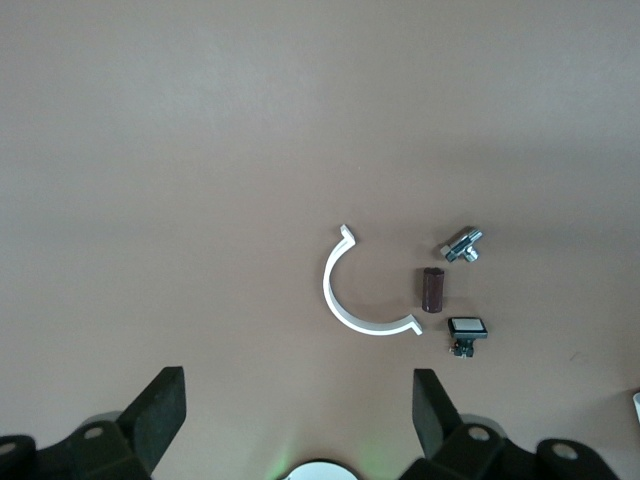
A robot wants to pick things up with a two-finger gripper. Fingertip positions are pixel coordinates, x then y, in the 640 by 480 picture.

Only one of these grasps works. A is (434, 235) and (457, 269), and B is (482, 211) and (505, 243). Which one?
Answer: A

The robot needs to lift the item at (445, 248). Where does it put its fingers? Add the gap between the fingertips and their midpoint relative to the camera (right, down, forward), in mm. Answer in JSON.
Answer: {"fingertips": [[453, 231], [475, 262]], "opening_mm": 59, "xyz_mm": [200, 4, 546]}

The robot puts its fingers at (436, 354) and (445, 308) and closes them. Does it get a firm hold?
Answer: No

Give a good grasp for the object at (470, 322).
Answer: [[436, 335], [494, 331]]

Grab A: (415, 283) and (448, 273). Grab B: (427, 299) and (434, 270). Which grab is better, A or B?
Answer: A

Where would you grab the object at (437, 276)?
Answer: [[415, 287], [447, 287]]

